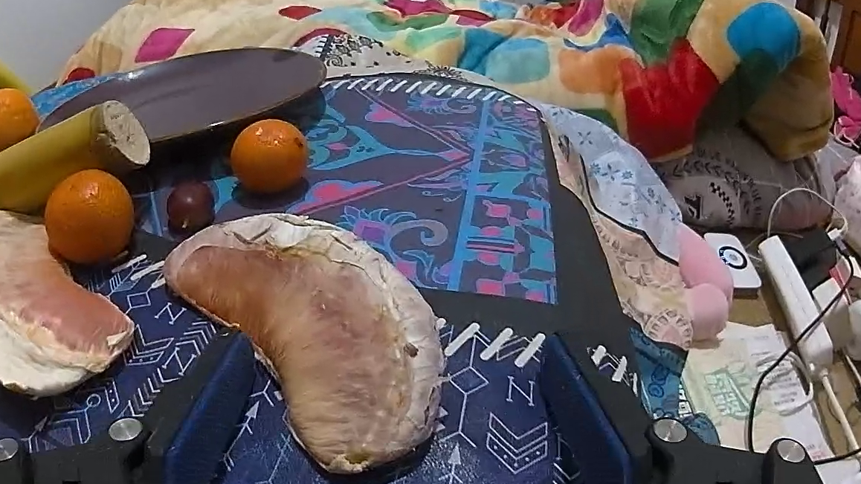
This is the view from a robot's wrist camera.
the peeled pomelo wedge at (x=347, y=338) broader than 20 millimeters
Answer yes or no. Yes
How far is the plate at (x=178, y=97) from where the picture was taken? The plate at (x=178, y=97) has a depth from the camera of 293 millimeters.
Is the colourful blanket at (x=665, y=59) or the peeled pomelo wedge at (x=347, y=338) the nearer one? Of the two, the colourful blanket at (x=665, y=59) and the peeled pomelo wedge at (x=347, y=338), the one nearest the camera is the peeled pomelo wedge.
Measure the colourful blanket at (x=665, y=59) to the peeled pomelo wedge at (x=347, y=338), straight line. The real-world distance between the colourful blanket at (x=665, y=59) and the peeled pomelo wedge at (x=347, y=338) is approximately 604 millimeters.
